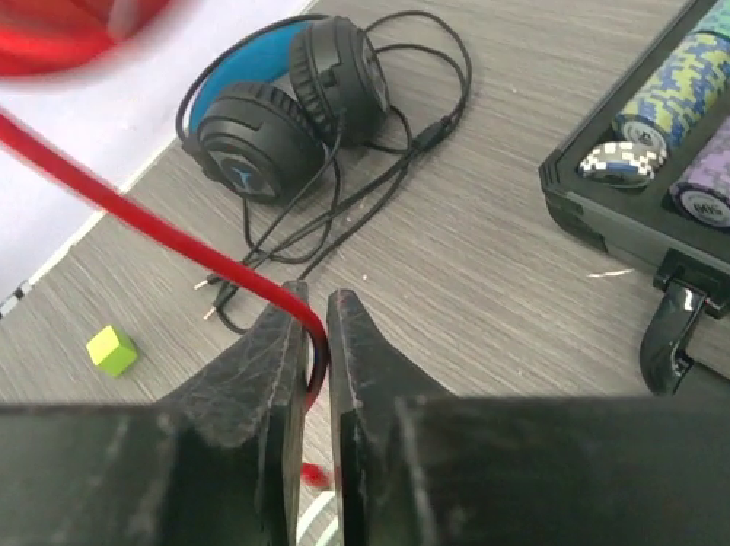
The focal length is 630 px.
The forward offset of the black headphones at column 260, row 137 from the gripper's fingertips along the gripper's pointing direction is 25.6 cm.
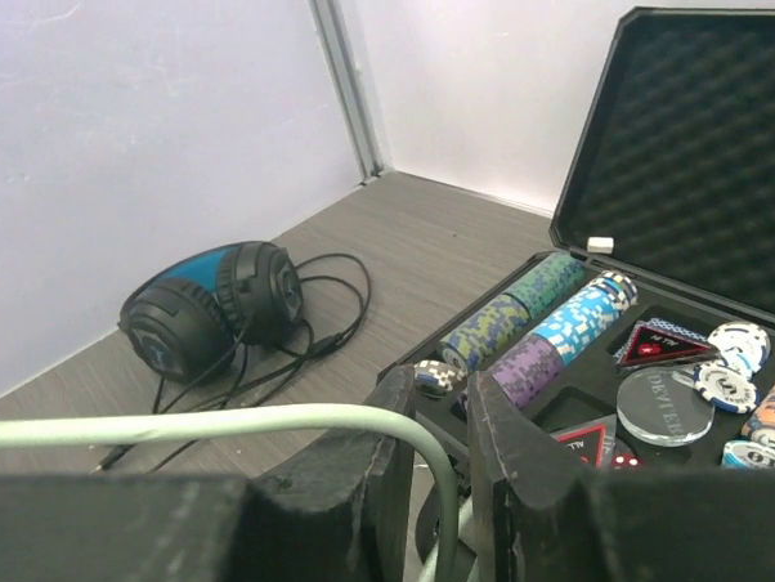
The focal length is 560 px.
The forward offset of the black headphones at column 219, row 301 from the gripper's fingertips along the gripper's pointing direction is 25.3 cm.
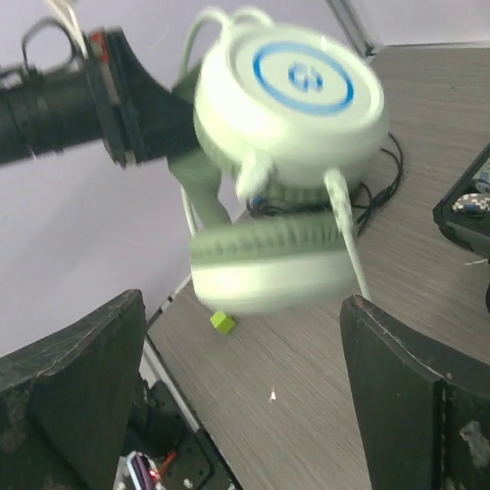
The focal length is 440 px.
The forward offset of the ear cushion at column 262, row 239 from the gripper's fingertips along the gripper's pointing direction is 7.2 cm.
